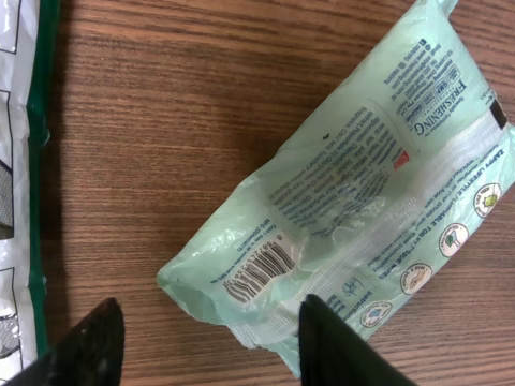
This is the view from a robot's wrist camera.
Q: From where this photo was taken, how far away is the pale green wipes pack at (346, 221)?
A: 112 mm
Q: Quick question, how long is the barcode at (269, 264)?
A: 23 mm
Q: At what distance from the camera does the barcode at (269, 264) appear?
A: 112 mm
